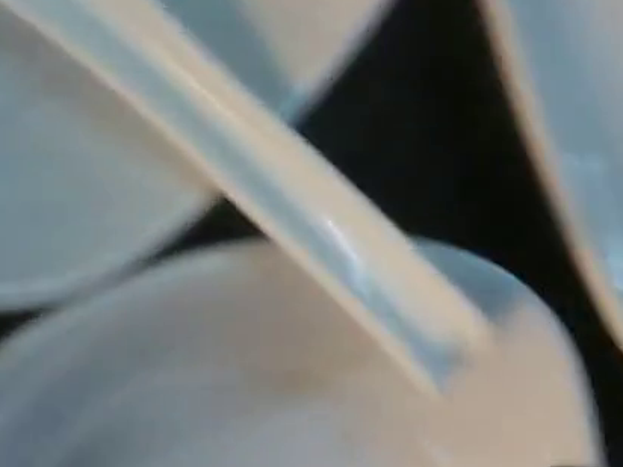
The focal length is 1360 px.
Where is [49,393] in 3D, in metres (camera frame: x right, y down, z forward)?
(-0.042, 0.026, 0.215)

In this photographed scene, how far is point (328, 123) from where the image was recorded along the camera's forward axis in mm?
242

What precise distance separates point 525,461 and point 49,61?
0.114 meters

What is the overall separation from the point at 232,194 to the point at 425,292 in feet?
0.106

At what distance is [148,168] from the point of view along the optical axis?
0.215 meters

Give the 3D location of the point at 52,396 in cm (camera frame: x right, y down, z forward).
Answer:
(-4.1, 2.6, 21.6)

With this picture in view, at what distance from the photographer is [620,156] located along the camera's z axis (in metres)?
0.267

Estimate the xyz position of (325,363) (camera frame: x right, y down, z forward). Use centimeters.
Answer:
(0.2, 2.3, 24.7)

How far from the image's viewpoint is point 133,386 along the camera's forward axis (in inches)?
9.01

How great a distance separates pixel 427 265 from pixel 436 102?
51mm

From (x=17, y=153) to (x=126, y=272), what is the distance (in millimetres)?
26

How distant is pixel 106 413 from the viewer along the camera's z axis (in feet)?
0.748

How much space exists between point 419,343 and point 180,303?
0.135 ft

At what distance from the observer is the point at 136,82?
0.683ft

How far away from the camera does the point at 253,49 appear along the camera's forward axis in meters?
0.230

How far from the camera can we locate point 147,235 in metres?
0.211

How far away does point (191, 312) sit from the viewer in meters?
0.227

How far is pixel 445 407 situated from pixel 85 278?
79mm
